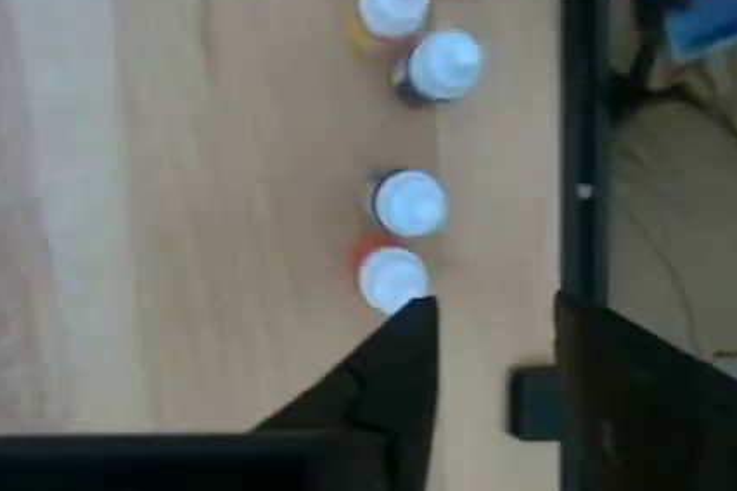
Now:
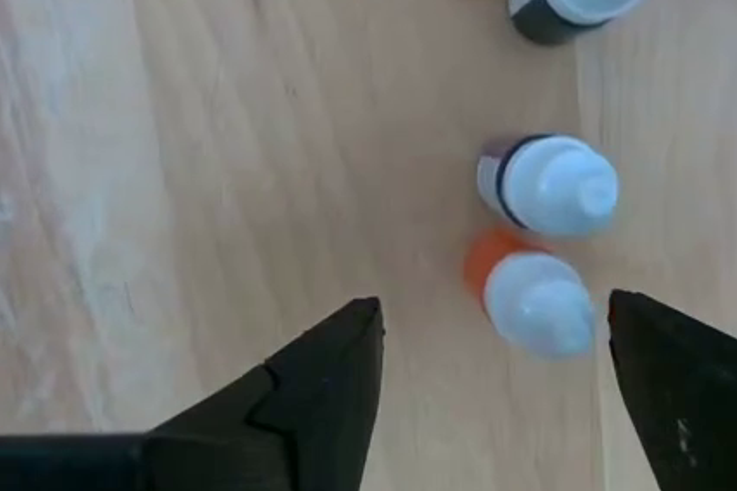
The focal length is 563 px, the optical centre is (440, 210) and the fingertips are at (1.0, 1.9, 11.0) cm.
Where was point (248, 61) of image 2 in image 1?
[200, 98]
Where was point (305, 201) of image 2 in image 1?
[234, 204]
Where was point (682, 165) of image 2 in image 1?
[501, 196]
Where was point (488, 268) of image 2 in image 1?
[363, 256]
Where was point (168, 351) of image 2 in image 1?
[117, 314]
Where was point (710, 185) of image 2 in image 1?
[525, 211]
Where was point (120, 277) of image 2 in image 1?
[84, 254]
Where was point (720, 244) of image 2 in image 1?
[531, 251]
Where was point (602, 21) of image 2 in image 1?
[447, 99]
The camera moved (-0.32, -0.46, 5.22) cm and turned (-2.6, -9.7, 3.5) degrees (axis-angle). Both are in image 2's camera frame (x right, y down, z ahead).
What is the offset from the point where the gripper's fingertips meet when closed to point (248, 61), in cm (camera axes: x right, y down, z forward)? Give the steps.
Match in image 1: (200, 98)
Lens distortion: small
Corrected for the turn = (200, 98) rotated by (2.6, 9.7, -3.5) degrees = (298, 90)
Parallax in x = 298 − 248 = 50 px
Pixels from centre = 298 − 440 = -142 px
Depth = (focal length × move right − pixels from centre × move ahead) / parallax = (563 × (-0.32) − (-142) × 5.22) / 50 = (-180.16 − (-741.24)) / 50 = 561.08 / 50 = 11.2 cm
Right of the camera = (x − centre x) × depth / focal length = (248 − 440) × 11.2 / 563 = -3.8 cm
Down from the camera = (y − centre y) × depth / focal length = (61 − 210) × 11.2 / 563 = -3.0 cm
Offset = (right, down, depth) − fingertips = (-3.8, -3.0, 11.2) − (1.0, 1.9, 11.0) = (-4.8, -4.9, 0.2) cm
Between the fingers? no
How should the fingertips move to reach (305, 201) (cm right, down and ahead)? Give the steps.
Match in image 1: (234, 204)
Lens distortion: small
Corrected for the turn = (234, 204) rotated by (2.6, 9.7, -3.5) degrees = (336, 188)
Parallax in x = 336 − 305 = 31 px
Pixels from centre = 336 − 440 = -104 px
Depth = (focal length × move right − pixels from centre × move ahead) / parallax = (563 × (-0.32) − (-104) × 5.22) / 31 = (-180.16 − (-542.88)) / 31 = 362.72 / 31 = 11.7 cm
Right of the camera = (x − centre x) × depth / focal length = (305 − 440) × 11.7 / 563 = -2.8 cm
Down from the camera = (y − centre y) × depth / focal length = (201 − 210) × 11.7 / 563 = -0.2 cm
Offset = (right, down, depth) − fingertips = (-2.8, -0.2, 11.7) − (1.0, 1.9, 11.0) = (-3.8, -2.1, 0.7) cm
Between the fingers? maybe
